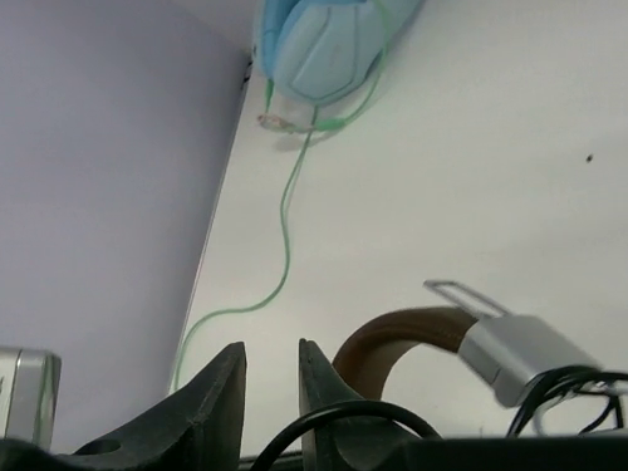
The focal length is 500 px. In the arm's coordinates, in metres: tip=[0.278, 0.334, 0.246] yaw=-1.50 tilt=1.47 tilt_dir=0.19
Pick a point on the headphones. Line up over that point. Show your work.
Headphones: at (320, 39)
Where the gripper would land: (580, 458)
Offset right in the image ≈ -0.080 m
Offset up in the image ≈ 0.384 m
Image right, in the arm's axes = (cos(yaw), sin(yaw)) = (cos(-1.50), sin(-1.50)) = (0.071, -0.997)
Image up, in the arm's axes = (-sin(yaw), cos(yaw)) = (0.997, 0.071)
Move = offset right × image right + offset up × image up = -0.080 × (0.071, -0.997) + 0.384 × (0.997, 0.071) = (0.377, 0.107) m
New position = tip + move = (0.278, 0.334) + (0.377, 0.107) = (0.655, 0.441) m
Distance to move = √(0.377² + 0.107²) = 0.392 m
Lined up before the move (within 0.02 m)? 0.392 ≥ 0.02, so no
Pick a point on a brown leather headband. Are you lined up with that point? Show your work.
Brown leather headband: at (368, 356)
Where the gripper would land: (580, 458)
Offset right in the image ≈ -0.011 m
Offset up in the image ≈ 0.020 m
Image right, in the arm's axes = (cos(yaw), sin(yaw)) = (cos(-1.50), sin(-1.50)) = (0.071, -0.997)
Image up, in the arm's axes = (-sin(yaw), cos(yaw)) = (0.997, 0.071)
Move = offset right × image right + offset up × image up = -0.011 × (0.071, -0.997) + 0.020 × (0.997, 0.071) = (0.019, 0.012) m
New position = tip + move = (0.278, 0.334) + (0.019, 0.012) = (0.297, 0.346) m
Distance to move = √(0.019² + 0.012²) = 0.022 m
Lined up (within 0.02 m)? 0.022 ≥ 0.02, so no
